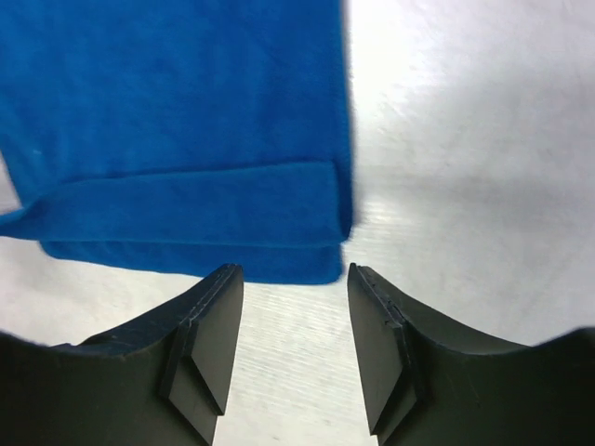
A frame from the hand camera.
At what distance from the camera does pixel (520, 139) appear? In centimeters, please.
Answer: 17.6 centimeters
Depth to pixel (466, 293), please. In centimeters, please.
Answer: 20.8 centimeters
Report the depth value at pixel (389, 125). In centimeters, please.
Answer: 19.6 centimeters
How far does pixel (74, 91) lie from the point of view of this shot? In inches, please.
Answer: 10.3 inches
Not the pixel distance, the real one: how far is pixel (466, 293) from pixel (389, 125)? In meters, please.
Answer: 0.105 meters
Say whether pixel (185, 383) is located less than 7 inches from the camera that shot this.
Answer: Yes
